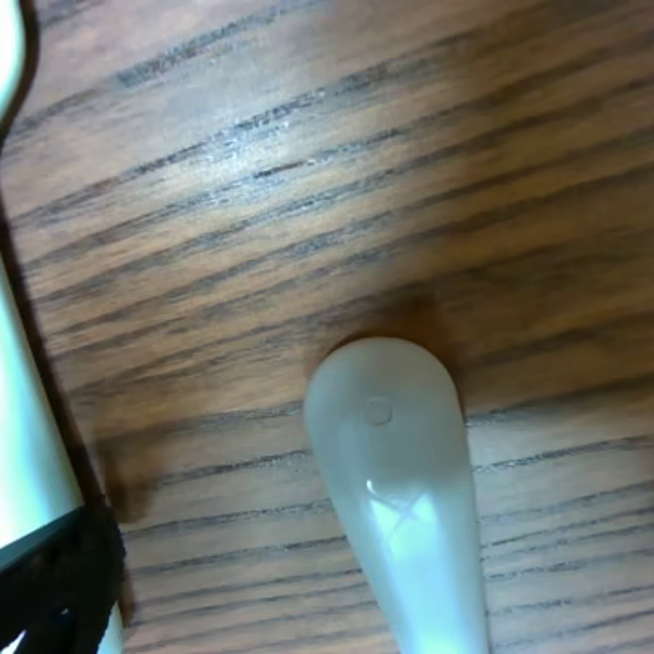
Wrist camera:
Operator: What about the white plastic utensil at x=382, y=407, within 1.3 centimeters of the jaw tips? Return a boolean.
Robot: False
